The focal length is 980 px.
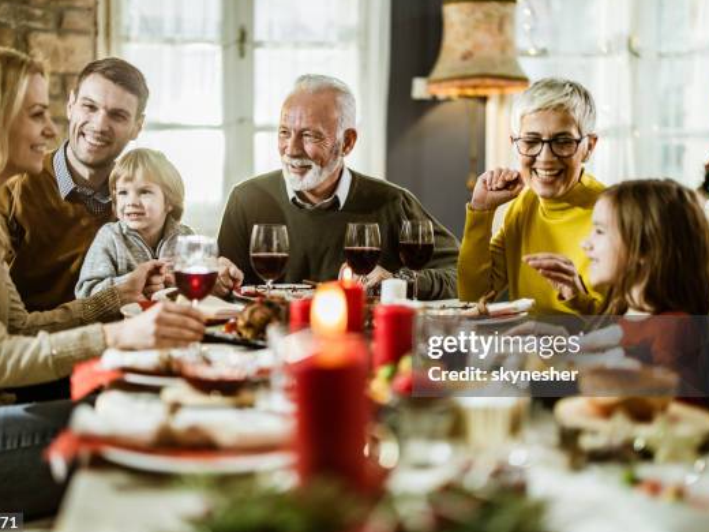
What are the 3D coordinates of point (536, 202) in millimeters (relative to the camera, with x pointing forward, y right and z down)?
(2616, 482, -168)

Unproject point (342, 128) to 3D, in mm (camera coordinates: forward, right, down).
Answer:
(3040, -36, -423)

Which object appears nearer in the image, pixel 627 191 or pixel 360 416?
pixel 360 416

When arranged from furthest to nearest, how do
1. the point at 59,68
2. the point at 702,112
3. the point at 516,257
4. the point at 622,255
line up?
the point at 702,112 > the point at 59,68 > the point at 516,257 > the point at 622,255

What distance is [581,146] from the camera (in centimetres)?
245

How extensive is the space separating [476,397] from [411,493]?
1.08 feet

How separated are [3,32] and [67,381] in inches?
107

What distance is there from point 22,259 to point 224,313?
0.94m

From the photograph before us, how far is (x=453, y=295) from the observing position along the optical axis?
9.14ft

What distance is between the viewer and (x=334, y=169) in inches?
119

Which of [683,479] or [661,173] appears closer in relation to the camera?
[683,479]

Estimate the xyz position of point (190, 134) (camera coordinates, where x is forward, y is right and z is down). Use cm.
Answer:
(552, -92, -74)

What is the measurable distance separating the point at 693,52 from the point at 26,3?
3.69m

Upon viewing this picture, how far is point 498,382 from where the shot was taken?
126 centimetres

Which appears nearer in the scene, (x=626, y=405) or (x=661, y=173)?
(x=626, y=405)

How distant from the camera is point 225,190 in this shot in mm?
5572

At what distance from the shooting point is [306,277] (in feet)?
9.84

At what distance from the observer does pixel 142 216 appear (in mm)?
2671

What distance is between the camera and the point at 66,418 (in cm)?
164

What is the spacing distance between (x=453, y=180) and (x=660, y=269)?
4.12 m

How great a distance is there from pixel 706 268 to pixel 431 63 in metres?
4.15

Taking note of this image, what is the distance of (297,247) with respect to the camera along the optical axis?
2.96 m

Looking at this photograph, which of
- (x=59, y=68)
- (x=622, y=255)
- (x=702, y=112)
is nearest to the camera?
(x=622, y=255)
